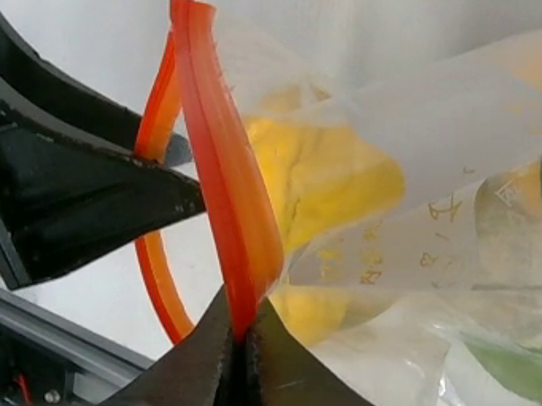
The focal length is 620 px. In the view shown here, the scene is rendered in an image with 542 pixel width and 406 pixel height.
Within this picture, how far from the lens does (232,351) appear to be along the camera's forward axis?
0.11 meters

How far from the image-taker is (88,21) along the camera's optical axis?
53.4cm

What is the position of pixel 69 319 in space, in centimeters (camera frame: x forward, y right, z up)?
(56.9, -18.9, -10.9)

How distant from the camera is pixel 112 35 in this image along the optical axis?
0.52 metres

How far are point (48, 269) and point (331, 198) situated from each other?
11.7cm

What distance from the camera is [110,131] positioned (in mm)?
285

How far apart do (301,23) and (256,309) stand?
0.33 m

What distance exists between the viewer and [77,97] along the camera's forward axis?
28.0 centimetres

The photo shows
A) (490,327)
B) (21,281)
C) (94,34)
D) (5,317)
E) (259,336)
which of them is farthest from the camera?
(5,317)

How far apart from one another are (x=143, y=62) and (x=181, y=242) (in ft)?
0.48

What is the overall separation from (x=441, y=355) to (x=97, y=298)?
0.32m

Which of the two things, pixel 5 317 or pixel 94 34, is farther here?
pixel 5 317

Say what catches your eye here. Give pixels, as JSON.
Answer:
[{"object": "orange-red zipper", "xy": [212, 134]}]

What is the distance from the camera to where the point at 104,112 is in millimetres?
285

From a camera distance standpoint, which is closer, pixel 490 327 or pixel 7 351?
pixel 490 327

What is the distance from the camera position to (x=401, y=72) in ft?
1.26

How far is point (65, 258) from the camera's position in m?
0.25

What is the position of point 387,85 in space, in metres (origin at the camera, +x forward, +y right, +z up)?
(0.378, 0.069, 0.069)
